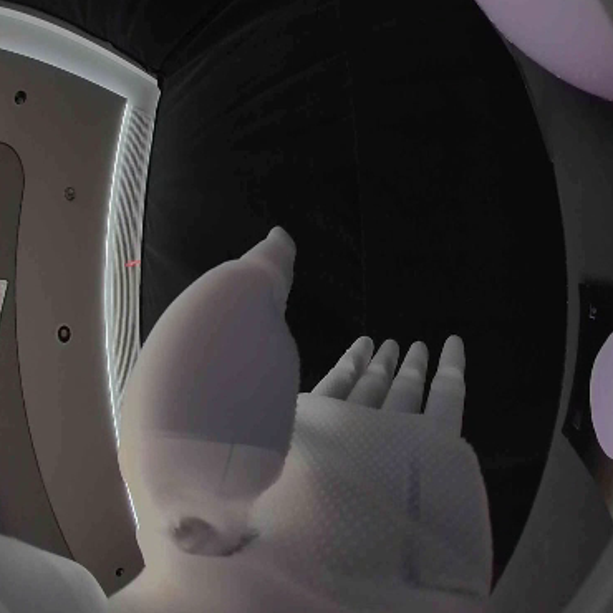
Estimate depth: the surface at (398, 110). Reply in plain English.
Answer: Roughly 0.504 m.
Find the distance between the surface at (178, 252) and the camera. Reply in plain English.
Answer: 0.923 m or so.
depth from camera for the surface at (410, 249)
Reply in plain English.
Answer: 0.523 m from the camera.
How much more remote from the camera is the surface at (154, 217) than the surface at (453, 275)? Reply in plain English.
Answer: Something like 0.527 m.
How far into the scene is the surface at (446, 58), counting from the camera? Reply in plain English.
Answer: Its depth is about 0.418 m.
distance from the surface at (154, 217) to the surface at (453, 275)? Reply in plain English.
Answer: Looks like 1.328 m.
